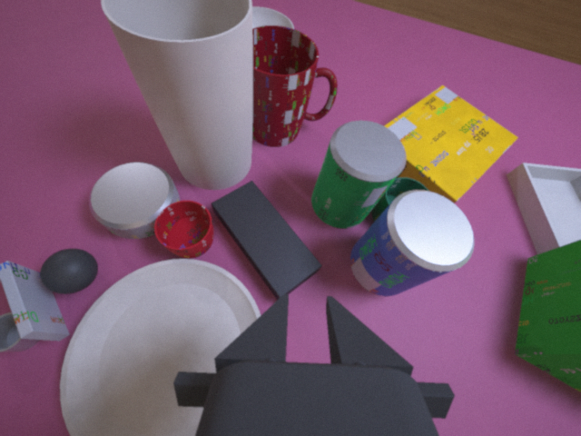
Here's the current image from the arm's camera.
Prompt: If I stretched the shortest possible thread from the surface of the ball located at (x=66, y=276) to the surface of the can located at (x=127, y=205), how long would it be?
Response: 0.029 m

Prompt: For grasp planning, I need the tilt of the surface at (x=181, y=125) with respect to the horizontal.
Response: 89°

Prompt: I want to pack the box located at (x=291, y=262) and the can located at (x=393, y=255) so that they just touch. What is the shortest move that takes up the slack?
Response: 0.038 m

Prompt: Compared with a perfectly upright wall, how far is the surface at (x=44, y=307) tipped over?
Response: 0°

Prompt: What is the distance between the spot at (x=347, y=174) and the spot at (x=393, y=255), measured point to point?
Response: 0.081 m

